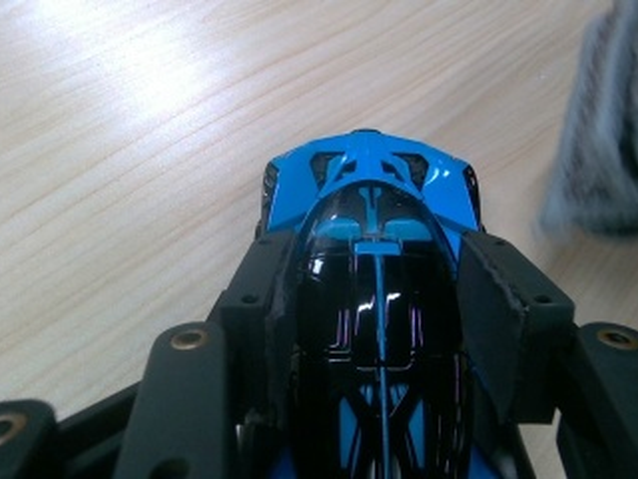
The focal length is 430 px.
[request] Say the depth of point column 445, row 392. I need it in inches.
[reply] 3.2
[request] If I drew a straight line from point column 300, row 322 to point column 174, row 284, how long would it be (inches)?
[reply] 2.7
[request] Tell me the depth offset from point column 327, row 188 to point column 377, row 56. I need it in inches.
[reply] 3.3
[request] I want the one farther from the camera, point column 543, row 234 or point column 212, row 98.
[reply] point column 212, row 98
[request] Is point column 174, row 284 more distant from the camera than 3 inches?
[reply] yep
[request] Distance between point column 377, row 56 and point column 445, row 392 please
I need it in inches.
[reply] 6.7
